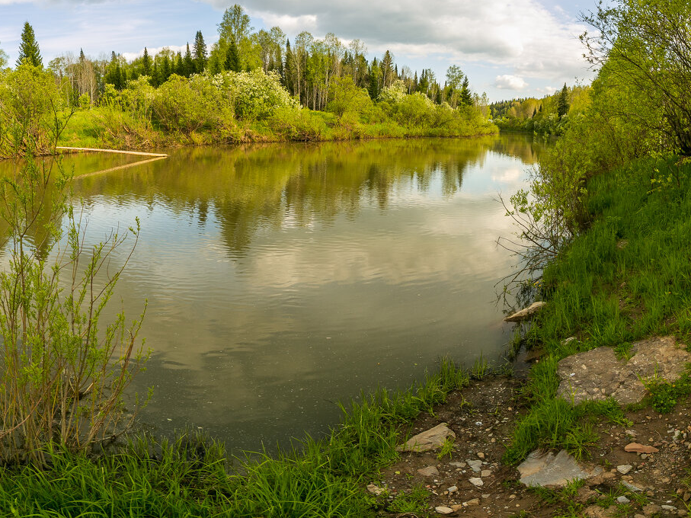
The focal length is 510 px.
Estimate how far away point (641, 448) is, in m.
5.21
